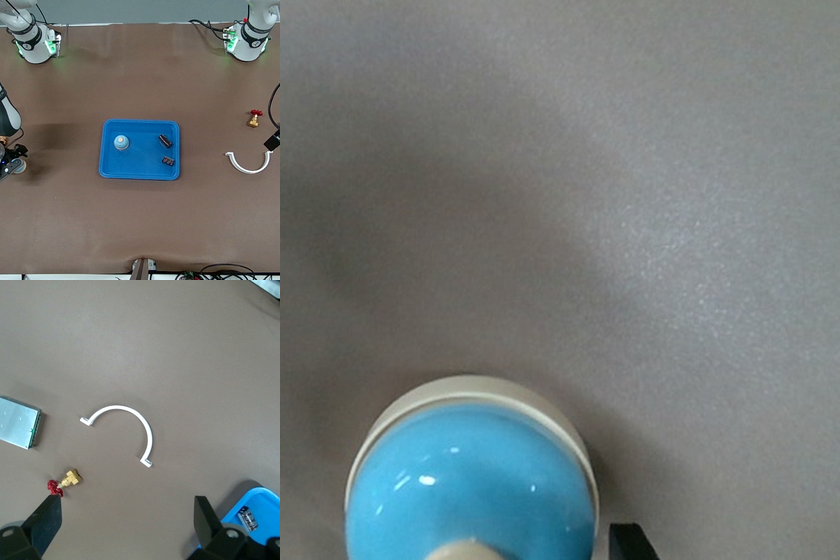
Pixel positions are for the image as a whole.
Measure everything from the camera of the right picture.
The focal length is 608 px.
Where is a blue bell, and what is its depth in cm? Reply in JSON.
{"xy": [471, 510], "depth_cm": 12.1}
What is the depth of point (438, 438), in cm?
12.9
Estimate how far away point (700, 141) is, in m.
0.140
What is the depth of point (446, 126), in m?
0.142
